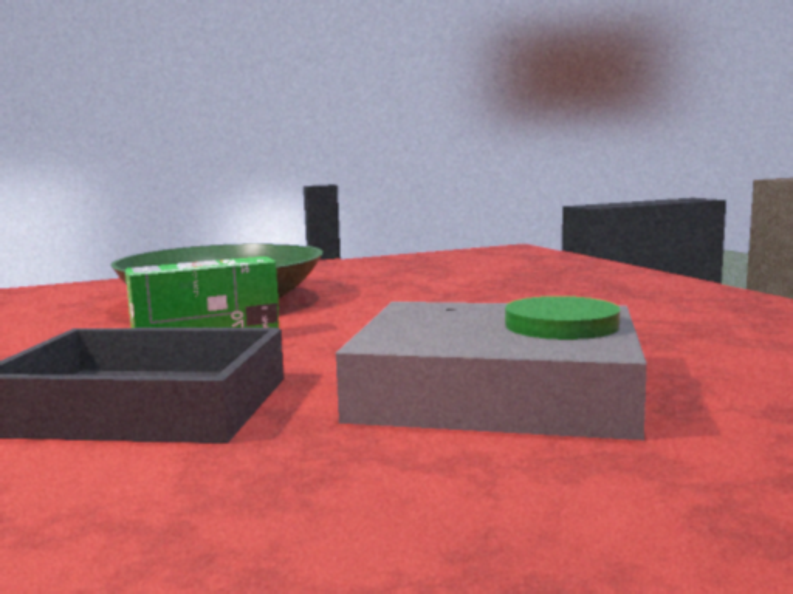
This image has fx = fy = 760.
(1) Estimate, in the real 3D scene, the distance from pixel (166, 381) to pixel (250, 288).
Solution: 14.1 cm.
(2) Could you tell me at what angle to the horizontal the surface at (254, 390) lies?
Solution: 90°.
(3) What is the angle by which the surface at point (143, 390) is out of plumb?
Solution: 0°.
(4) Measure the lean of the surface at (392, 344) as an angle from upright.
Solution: 90°.
